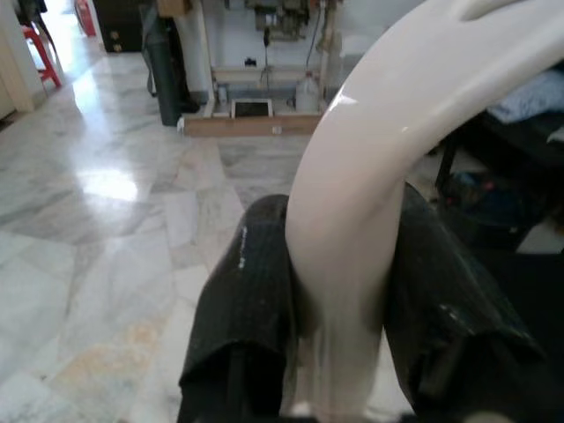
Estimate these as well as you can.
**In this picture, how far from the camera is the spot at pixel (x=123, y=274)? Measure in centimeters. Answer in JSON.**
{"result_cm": 114.8}

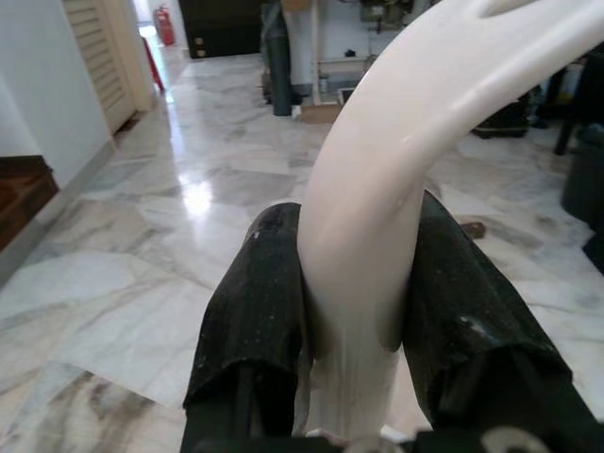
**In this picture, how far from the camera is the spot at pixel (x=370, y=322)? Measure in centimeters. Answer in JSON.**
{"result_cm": 6.8}

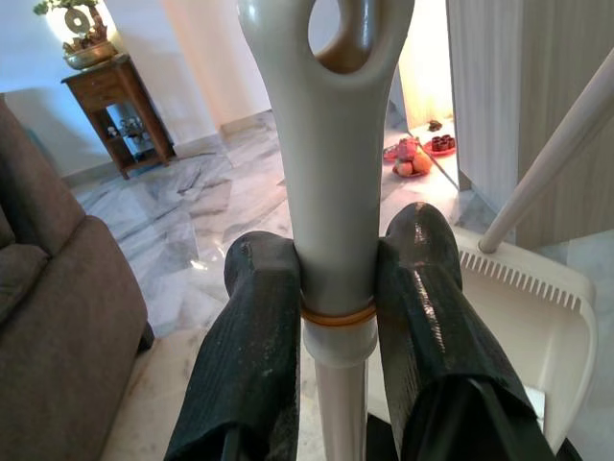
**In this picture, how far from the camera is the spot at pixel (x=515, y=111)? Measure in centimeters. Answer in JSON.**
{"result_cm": 90.4}

